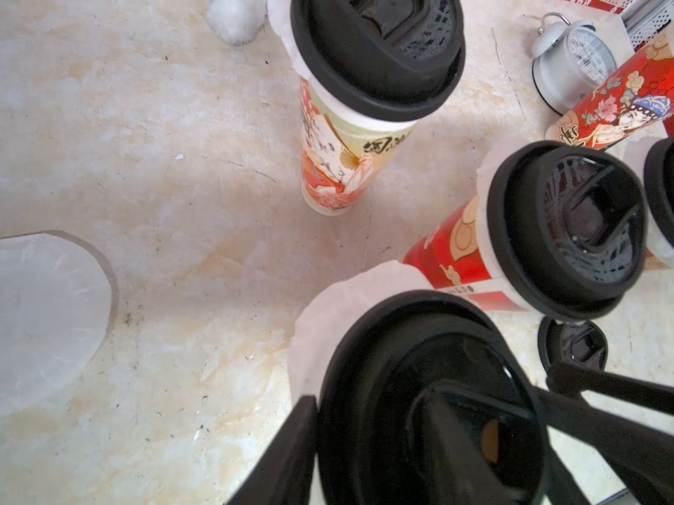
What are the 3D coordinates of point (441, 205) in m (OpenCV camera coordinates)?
(0.125, -0.053, 0.325)

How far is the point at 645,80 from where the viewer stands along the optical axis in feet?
0.858

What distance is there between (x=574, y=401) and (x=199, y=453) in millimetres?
252

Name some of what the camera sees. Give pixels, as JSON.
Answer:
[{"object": "black lid", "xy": [376, 350]}]

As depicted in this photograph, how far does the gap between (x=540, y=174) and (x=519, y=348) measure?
0.255m

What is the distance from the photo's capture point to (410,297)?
102mm

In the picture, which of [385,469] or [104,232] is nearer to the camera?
[385,469]

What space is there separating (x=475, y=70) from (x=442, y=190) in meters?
0.199

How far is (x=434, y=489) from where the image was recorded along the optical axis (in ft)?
0.250

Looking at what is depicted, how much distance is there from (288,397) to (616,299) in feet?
0.776

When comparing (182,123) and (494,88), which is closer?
(182,123)

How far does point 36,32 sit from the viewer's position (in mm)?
282

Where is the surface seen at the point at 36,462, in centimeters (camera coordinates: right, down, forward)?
(-20.0, 13.2, 21.7)

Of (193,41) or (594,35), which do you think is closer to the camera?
(193,41)

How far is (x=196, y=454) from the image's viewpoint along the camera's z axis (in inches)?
9.13

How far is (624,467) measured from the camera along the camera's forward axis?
79 millimetres

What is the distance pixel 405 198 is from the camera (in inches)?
12.51

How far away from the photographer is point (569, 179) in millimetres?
122
